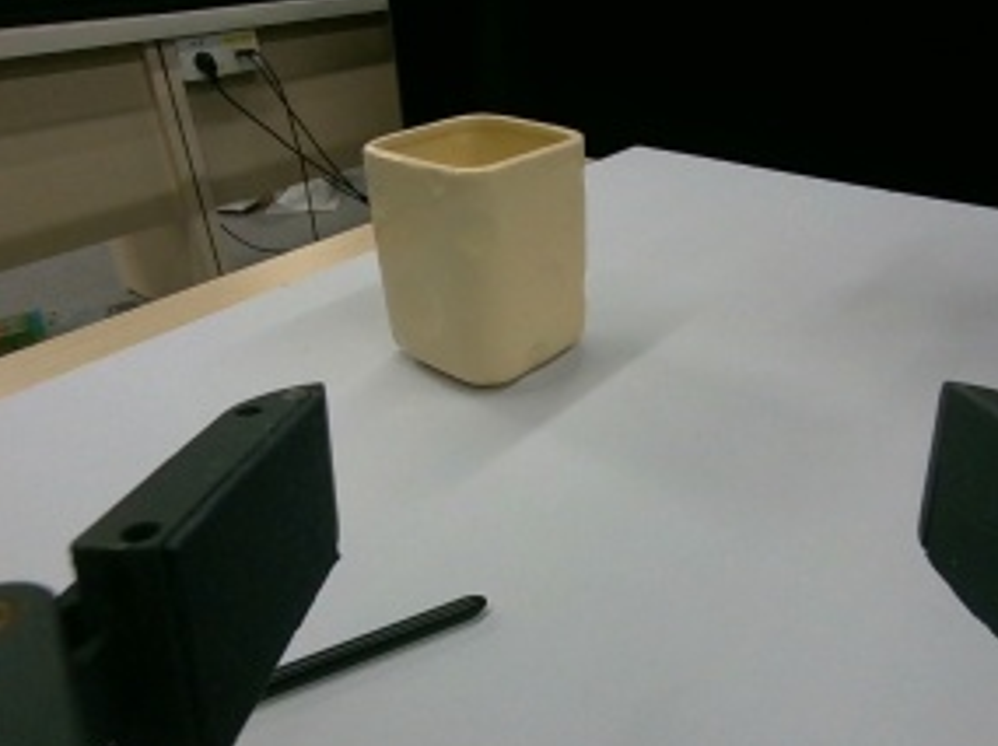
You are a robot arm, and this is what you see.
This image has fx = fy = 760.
### Tell me how wide the cream square cup is. No need to be exact.
About 4 inches.

### Is it the cream square cup or the pen located at (449,614) that's closer to the camera?
The pen is nearer the lens.

### What is the Euclidean distance between the cream square cup located at (474,176) and the pen located at (449,614)? No need to be exact.
About 7 inches, straight-line.

